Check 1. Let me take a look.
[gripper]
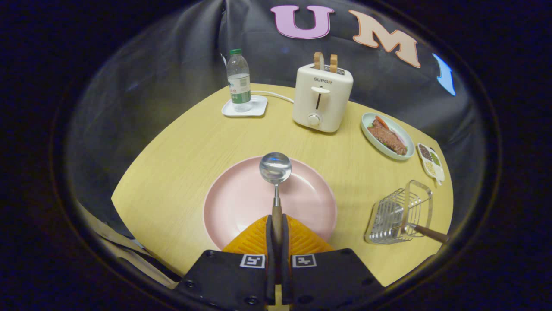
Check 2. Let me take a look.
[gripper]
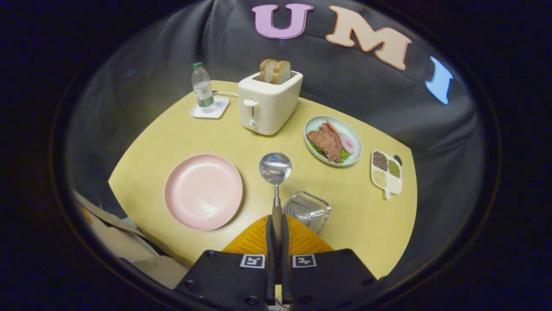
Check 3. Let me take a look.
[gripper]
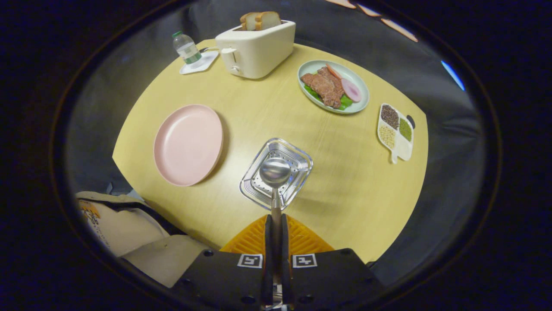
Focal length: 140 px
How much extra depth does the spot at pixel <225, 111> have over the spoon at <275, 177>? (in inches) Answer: Approximately 4.9 in
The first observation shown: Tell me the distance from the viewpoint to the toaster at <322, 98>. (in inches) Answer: Approximately 10.5 in
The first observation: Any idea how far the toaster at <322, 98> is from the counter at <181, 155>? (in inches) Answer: Approximately 14.8 in
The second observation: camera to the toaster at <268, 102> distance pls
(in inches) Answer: Approximately 12.2 in
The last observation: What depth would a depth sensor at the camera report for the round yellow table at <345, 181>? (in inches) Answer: Approximately 11.6 in
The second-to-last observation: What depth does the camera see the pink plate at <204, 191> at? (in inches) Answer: Approximately 12.1 in
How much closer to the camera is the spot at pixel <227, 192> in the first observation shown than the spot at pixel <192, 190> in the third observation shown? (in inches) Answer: 2.7 in
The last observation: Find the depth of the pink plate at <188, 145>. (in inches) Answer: Approximately 11.6 in
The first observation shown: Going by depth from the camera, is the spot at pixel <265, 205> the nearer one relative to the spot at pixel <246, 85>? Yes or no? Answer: Yes
